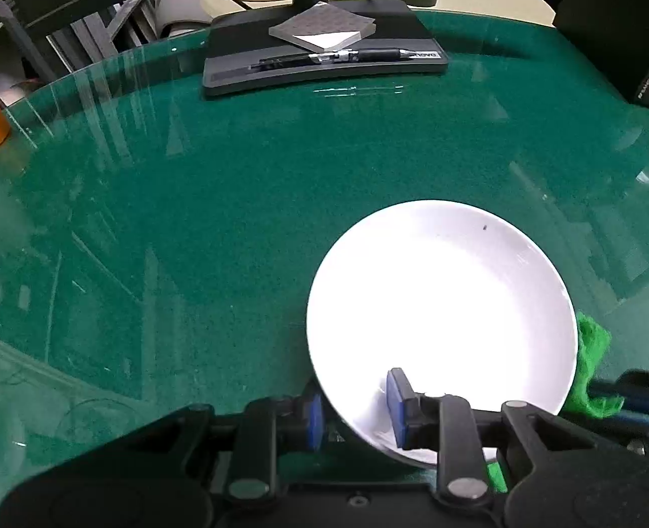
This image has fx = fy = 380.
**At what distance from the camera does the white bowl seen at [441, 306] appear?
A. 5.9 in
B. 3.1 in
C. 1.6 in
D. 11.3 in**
A. 5.9 in

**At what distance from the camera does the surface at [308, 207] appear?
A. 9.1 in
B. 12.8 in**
A. 9.1 in

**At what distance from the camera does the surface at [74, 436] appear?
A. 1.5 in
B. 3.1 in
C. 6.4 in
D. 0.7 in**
C. 6.4 in

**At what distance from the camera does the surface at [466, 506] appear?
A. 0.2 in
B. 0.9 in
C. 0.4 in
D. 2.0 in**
D. 2.0 in

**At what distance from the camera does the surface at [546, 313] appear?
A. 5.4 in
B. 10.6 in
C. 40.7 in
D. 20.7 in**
A. 5.4 in

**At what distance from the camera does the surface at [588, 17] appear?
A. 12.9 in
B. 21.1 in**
A. 12.9 in

